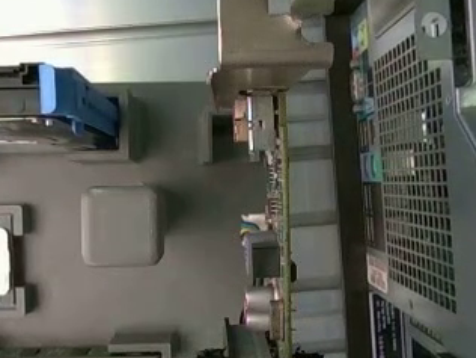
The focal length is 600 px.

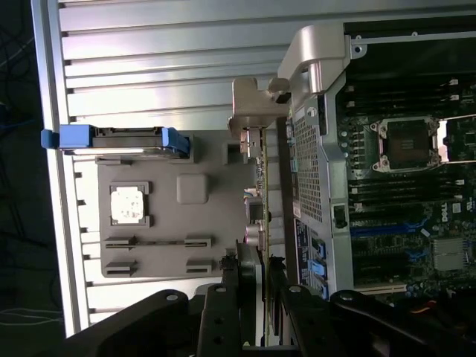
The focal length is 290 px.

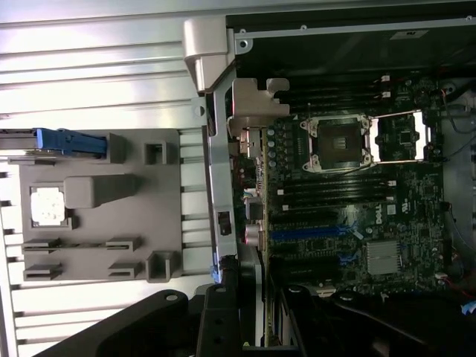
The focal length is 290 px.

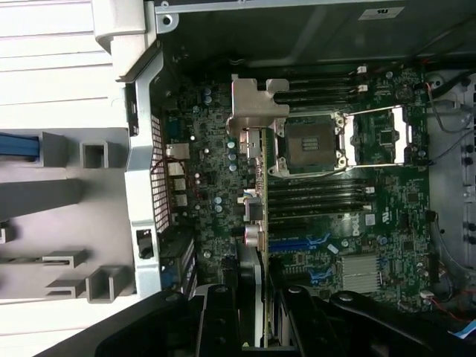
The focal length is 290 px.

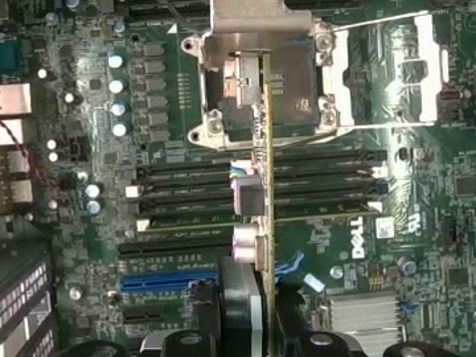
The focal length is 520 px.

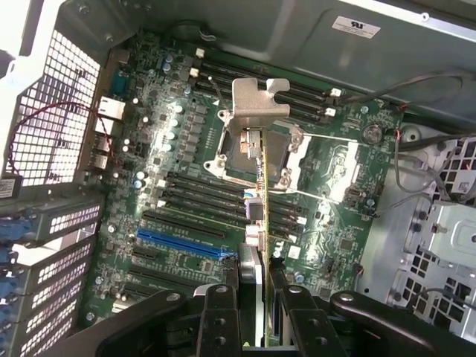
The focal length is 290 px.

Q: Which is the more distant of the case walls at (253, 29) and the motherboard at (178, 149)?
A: The motherboard.
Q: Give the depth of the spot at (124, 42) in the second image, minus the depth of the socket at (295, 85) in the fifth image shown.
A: 95 millimeters.
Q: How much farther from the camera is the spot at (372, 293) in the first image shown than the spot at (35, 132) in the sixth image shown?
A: 142 millimeters.
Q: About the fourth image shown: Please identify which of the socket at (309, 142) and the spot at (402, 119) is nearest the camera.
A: The spot at (402, 119).
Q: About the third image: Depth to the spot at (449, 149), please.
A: 396 millimeters.
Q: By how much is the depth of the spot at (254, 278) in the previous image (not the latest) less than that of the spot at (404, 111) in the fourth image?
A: 141 millimeters.
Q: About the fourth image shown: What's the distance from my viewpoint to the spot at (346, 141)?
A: 334 millimeters.
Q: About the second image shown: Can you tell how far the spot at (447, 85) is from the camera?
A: 395 millimeters.
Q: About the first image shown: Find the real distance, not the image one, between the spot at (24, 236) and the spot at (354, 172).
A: 197 millimeters.
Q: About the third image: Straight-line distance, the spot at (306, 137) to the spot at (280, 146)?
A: 37 millimeters.
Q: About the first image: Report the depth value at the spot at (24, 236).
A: 349 millimeters.
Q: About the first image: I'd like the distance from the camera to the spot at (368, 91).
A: 321 millimeters.
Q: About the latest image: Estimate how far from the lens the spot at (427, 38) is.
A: 190 millimeters.
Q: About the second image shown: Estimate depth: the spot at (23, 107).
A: 1217 millimeters.
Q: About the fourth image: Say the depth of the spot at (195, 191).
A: 314 millimeters.
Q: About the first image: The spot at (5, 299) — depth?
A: 335 millimeters.
